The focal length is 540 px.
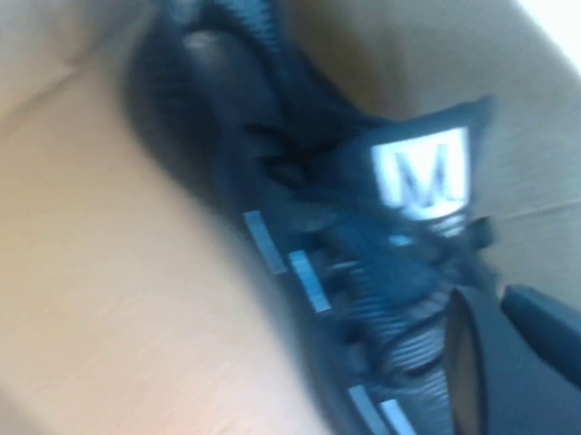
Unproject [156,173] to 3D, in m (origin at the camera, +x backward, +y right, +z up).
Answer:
(-0.253, -0.058, 0.023)

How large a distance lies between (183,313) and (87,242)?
0.175 ft

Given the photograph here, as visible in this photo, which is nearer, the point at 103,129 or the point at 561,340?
the point at 561,340

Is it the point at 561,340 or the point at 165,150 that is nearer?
the point at 561,340

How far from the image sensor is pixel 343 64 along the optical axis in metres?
0.28

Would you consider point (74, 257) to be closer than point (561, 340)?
No

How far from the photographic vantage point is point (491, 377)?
0.260 ft

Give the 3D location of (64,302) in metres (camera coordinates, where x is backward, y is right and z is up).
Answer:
(-0.240, -0.095, -0.034)

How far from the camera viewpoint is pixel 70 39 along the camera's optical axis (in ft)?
0.84

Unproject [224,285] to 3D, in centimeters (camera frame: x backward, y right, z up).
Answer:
(-25.2, -2.7, -2.9)

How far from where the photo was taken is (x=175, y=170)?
10.01 inches

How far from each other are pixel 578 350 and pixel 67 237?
21.1 centimetres

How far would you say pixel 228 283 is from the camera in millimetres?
253

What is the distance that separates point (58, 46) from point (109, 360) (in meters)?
0.14

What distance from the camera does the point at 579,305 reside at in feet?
0.93

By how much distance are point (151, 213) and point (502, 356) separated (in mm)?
192

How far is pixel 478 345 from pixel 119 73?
0.22 m

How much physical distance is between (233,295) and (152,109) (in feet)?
0.31

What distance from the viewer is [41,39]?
25.4 cm

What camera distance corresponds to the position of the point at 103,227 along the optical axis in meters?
0.25

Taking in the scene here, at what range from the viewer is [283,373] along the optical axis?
252 mm
